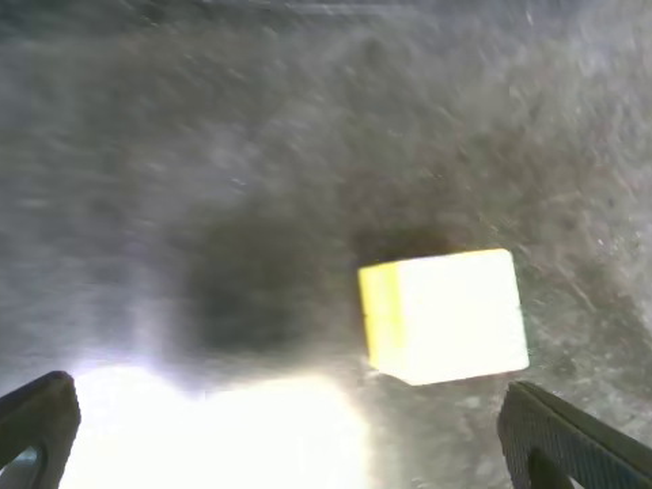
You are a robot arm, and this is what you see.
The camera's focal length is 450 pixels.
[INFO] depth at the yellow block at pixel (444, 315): 186 millimetres.
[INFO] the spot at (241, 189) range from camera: 224 millimetres.
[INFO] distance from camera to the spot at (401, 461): 223 millimetres.
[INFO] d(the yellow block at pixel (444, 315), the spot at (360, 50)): 154 millimetres.
